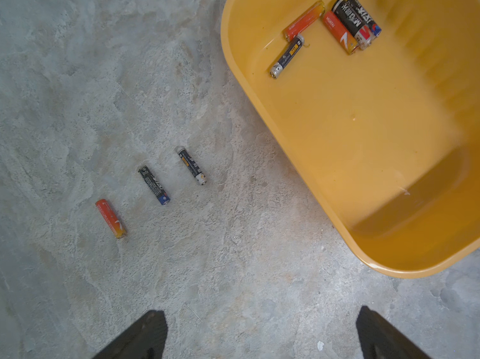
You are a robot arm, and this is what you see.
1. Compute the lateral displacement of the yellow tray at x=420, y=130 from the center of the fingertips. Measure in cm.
The lateral offset of the yellow tray from the gripper fingertips is 15.1 cm to the right.
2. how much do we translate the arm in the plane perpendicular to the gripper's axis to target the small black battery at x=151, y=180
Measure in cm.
To face the small black battery at x=151, y=180 head-on, the hand should translate 11.6 cm to the left and 0.1 cm up.
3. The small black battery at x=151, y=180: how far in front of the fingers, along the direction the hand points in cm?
In the gripper's forward direction, the gap from the tips to the small black battery at x=151, y=180 measures 14.1 cm.
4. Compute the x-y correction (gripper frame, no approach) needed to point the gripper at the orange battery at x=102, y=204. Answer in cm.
In the gripper's frame, pointing the fingers straight at the orange battery at x=102, y=204 calls for a shift of 16.8 cm to the left and 2.1 cm down.
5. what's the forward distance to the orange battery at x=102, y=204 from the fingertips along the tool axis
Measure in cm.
Ignoring sideways offset, the orange battery at x=102, y=204 is ahead of the fingertips along the gripper's axis by 13.3 cm.
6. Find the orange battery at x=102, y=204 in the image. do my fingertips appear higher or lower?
In the image, the fingertips appear lower than the orange battery at x=102, y=204.
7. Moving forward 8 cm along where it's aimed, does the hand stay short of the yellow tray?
Yes.
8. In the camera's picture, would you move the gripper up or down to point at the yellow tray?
In this camera frame, the fingers aim at the yellow tray once they move up.
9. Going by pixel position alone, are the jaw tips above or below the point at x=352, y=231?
The jaw tips appear below the point at x=352, y=231 in the photo.
